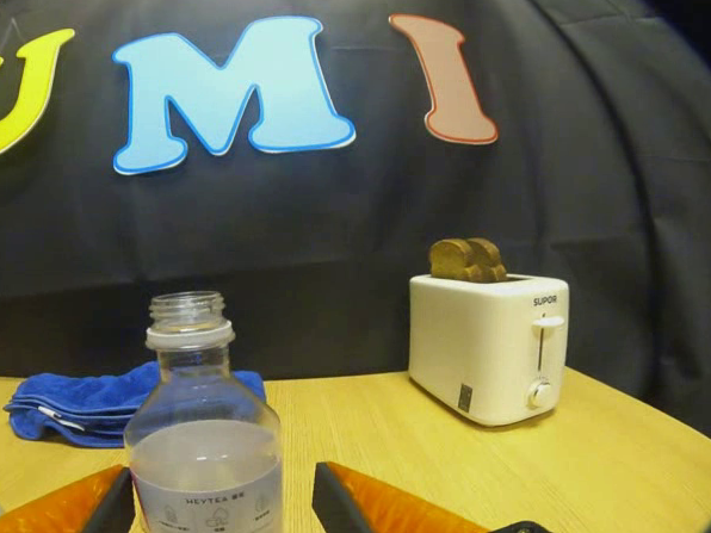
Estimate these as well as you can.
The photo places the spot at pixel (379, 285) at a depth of 514 millimetres.
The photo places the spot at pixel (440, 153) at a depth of 538 millimetres.
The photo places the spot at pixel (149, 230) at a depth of 450 millimetres.
